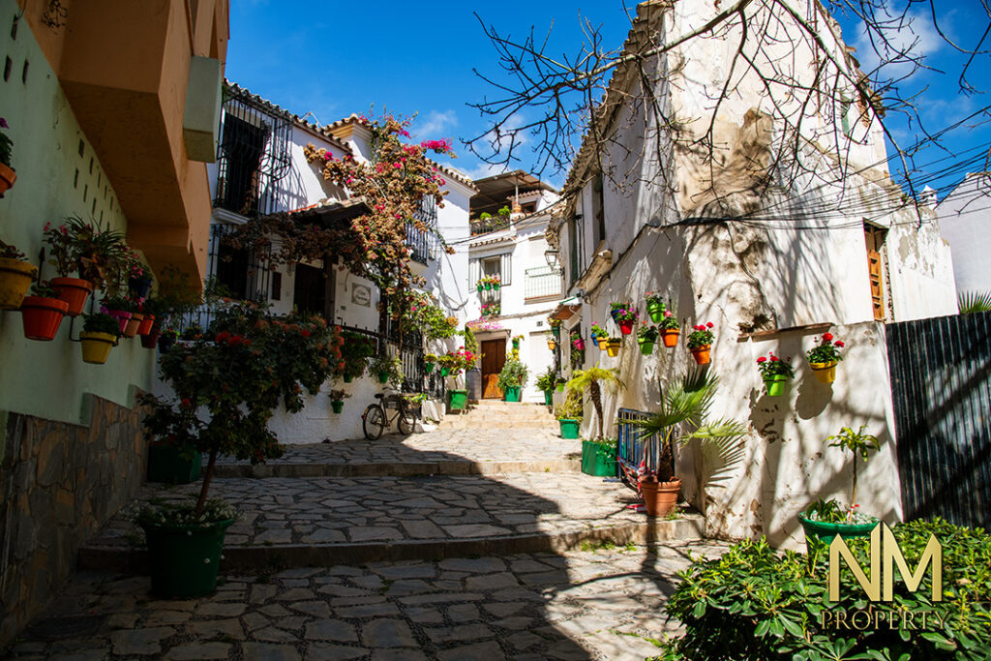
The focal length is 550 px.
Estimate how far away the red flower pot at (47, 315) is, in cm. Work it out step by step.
Endpoints: (20, 307), (67, 307)
Real span ≈ 23.5 cm
Span in pixels = 67 − 20 = 47 px
Distance from the camera = focal length × real span / span in pixels = 550 × 23.5 / 47 = 275.0 cm
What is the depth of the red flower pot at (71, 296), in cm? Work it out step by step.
Endpoints: (50, 285), (92, 285)
Real span ≈ 23.2 cm
Span in pixels = 92 − 50 = 42 px
Distance from the camera = focal length × real span / span in pixels = 550 × 23.2 / 42 = 303.8 cm
